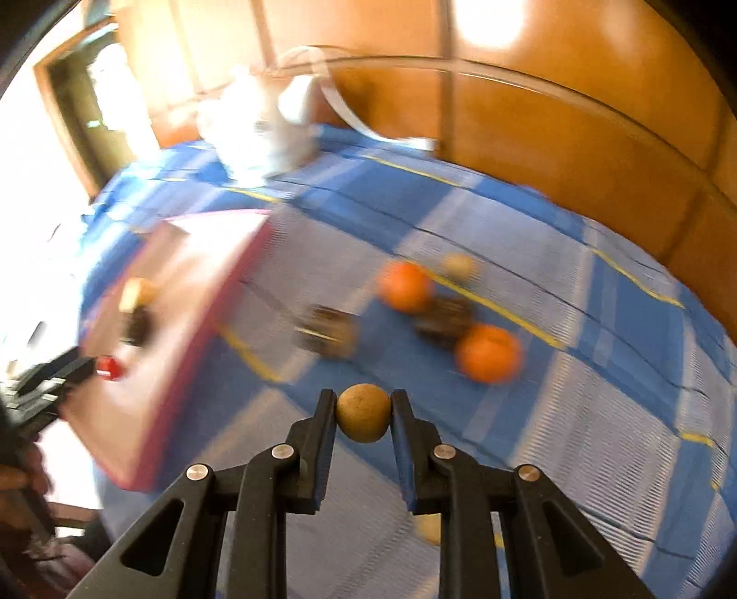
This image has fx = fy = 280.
| the point at (453,354) distance from viewpoint | 20.4 centimeters |
| the point at (506,108) distance from viewpoint | 25.8 centimeters |
| the point at (173,362) distance from viewpoint | 18.2 centimeters |
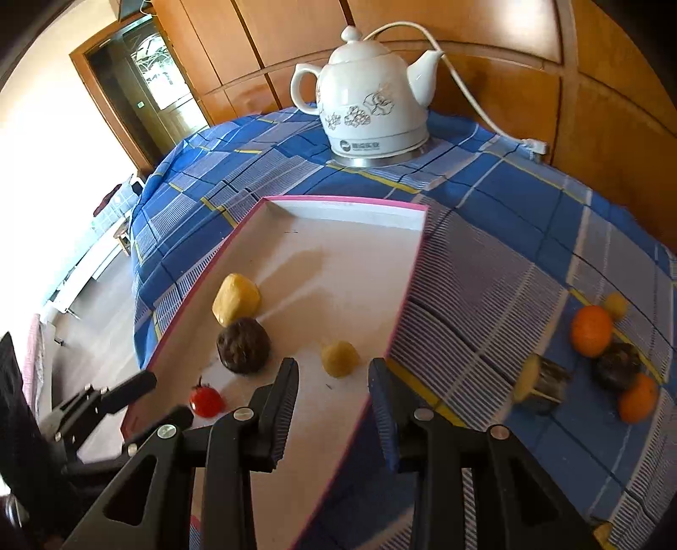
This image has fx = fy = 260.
| the point at (211,125) distance from viewpoint | 113.9 centimeters |
| the point at (371,433) distance from viewpoint | 14.8 centimeters |
| the point at (249,178) distance from viewpoint | 38.1 centimeters |
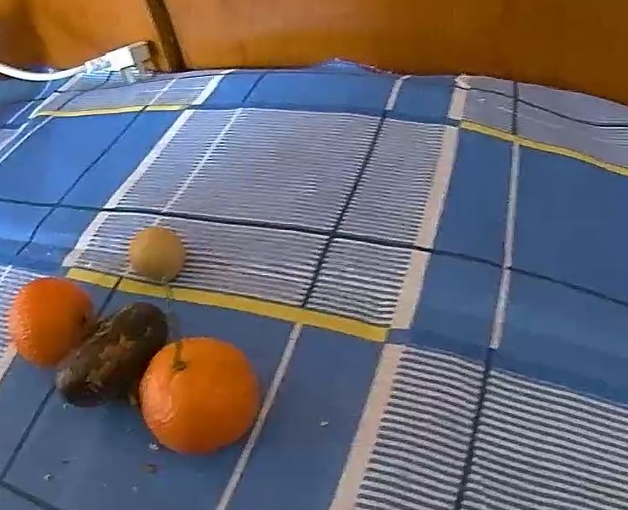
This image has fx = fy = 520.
| the point at (508,215) distance from viewpoint | 24.2 centimeters |
| the point at (117,140) distance from viewpoint | 33.6 centimeters |
| the point at (585,409) distance from viewpoint | 16.8 centimeters |
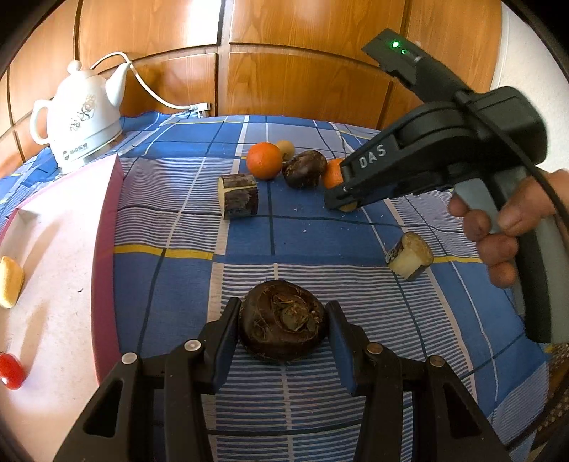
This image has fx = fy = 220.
| the point at (159,363) distance from viewpoint | 6.5 centimeters |
| the point at (431,113) distance from viewpoint | 6.2 centimeters |
| the point at (168,96) distance from viewpoint | 34.4 centimeters |
